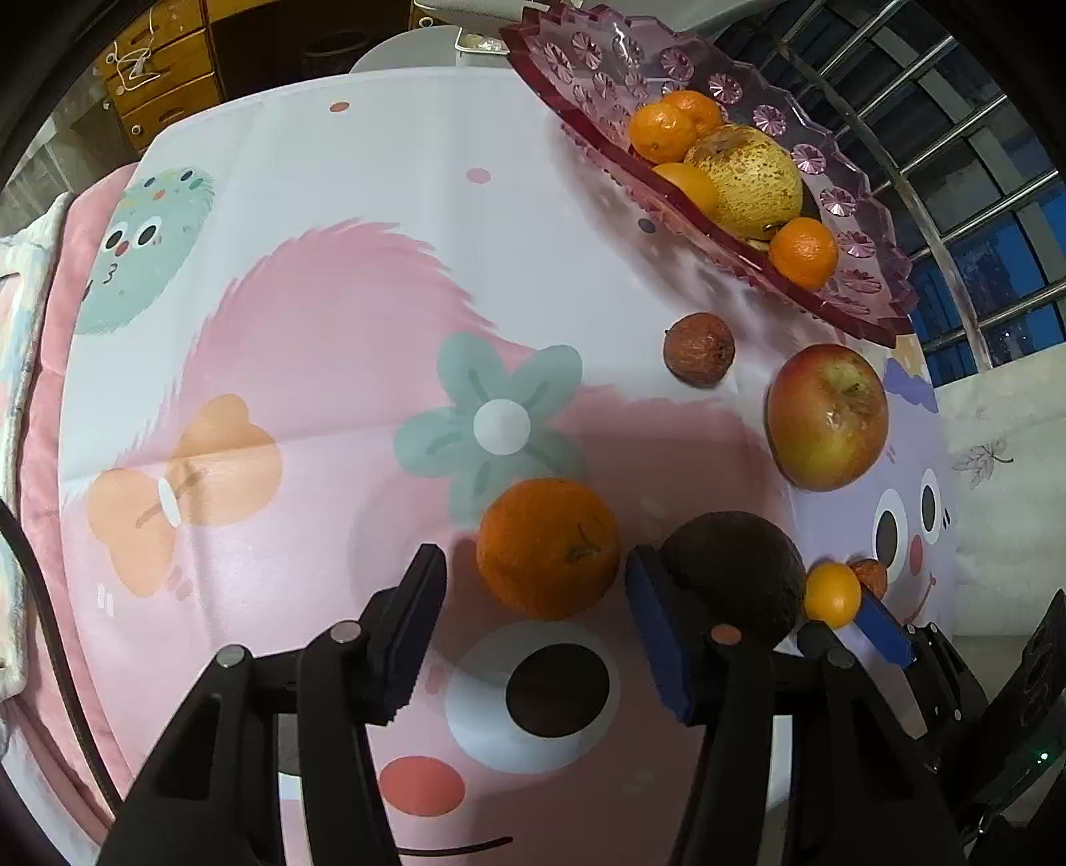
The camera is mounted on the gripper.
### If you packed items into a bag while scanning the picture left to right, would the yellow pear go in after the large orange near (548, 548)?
yes

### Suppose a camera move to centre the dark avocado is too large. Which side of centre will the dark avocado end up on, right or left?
left

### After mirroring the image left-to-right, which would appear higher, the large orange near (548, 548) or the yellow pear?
the yellow pear

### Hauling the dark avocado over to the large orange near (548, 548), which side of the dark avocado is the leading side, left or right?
left

